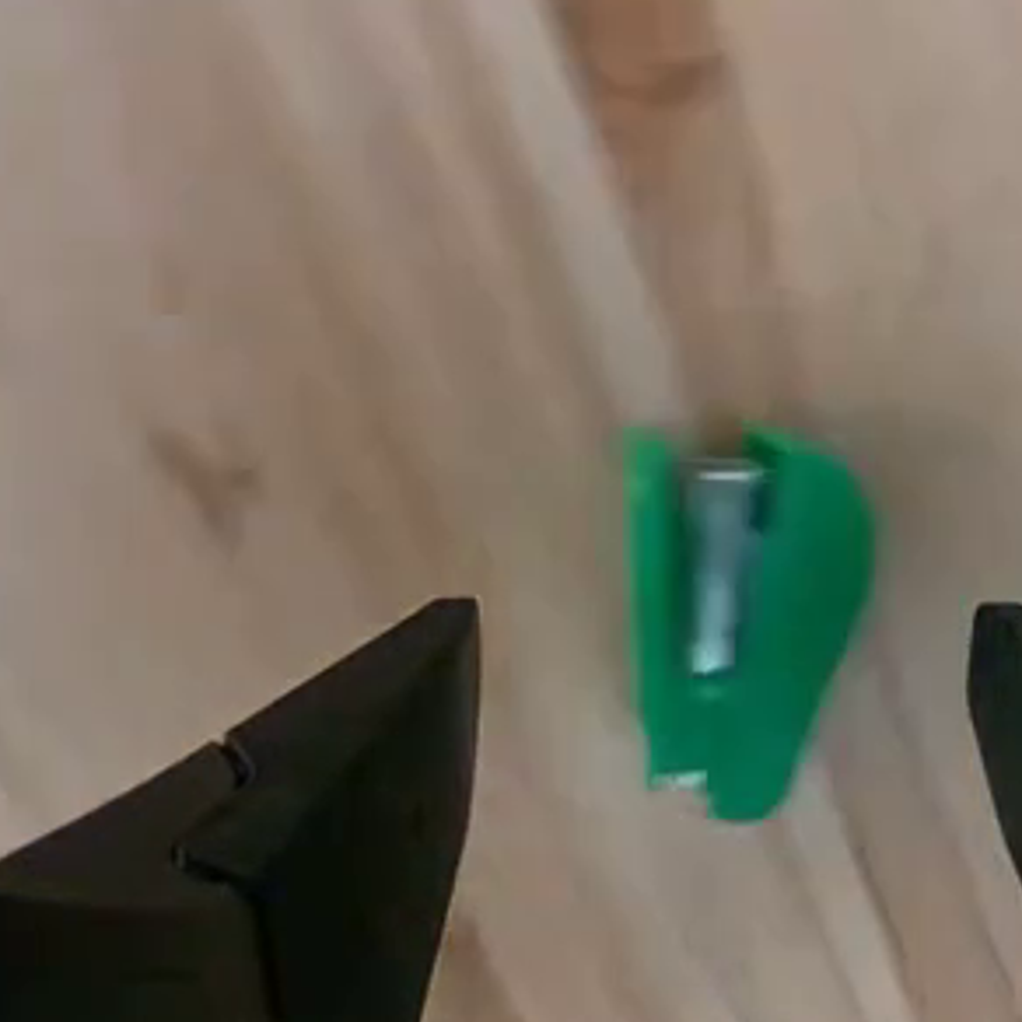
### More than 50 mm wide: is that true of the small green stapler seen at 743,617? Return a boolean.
false

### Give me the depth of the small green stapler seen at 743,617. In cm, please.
Looks like 11.2 cm.

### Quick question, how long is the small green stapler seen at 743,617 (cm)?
around 4.1 cm

